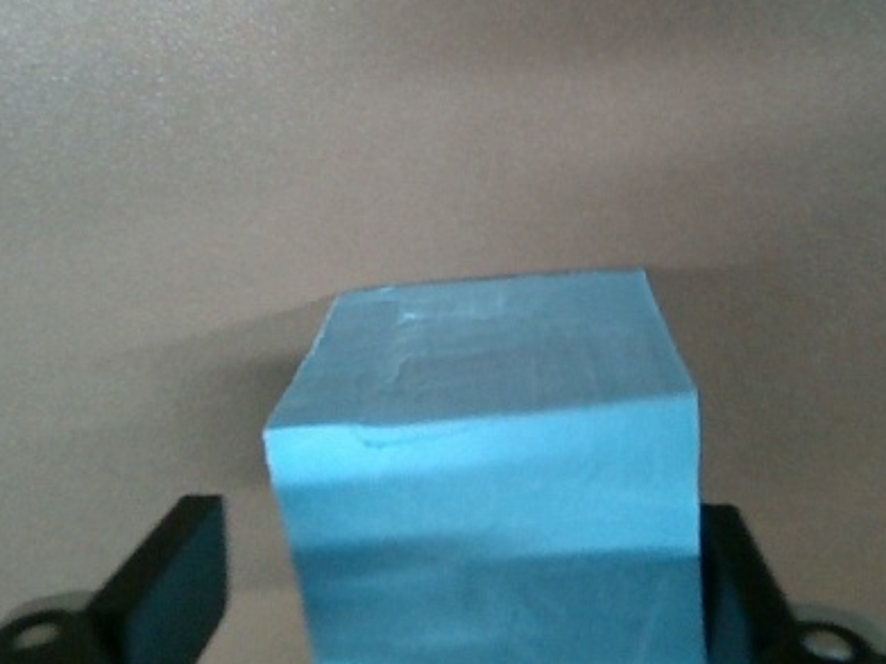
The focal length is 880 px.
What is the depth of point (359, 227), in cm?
17.2
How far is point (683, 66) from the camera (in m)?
0.165
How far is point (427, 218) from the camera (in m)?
0.172
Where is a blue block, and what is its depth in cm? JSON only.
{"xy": [486, 440], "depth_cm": 11.5}
